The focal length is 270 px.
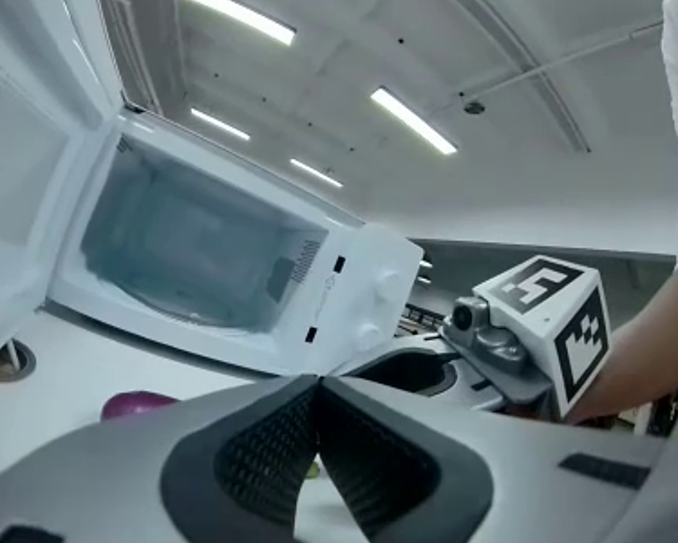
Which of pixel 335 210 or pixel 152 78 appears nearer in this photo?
pixel 335 210

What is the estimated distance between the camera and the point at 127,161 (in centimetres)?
28.9

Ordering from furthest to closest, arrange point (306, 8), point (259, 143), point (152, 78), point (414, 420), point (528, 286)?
point (259, 143) > point (152, 78) > point (306, 8) > point (528, 286) > point (414, 420)

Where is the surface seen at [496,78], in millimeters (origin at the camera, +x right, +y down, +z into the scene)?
(1778, -2080, 2398)

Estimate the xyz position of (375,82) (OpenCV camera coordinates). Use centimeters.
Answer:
(52.7, -255.0, 321.4)

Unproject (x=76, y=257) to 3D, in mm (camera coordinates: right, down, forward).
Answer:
(-304, -10, 239)

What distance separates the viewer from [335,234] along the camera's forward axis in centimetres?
35.6

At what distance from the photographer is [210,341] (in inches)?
12.00

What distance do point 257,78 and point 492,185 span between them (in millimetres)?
4119

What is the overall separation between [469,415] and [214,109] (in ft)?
20.147

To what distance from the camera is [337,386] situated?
0.103 metres

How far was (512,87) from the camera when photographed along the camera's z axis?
2388 mm

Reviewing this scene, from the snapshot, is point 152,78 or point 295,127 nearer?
point 152,78

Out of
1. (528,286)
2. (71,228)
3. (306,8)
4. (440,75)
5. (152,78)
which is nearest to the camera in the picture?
(528,286)

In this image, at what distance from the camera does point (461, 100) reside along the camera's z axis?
2.937m

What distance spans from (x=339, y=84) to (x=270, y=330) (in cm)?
414.8

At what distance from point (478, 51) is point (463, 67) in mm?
295

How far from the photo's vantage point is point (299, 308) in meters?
0.361

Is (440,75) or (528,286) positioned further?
(440,75)

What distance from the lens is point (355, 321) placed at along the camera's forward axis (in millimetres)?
361

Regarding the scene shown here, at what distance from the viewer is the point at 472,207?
3962 mm

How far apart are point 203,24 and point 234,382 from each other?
4.618m

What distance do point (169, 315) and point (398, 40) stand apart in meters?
3.488
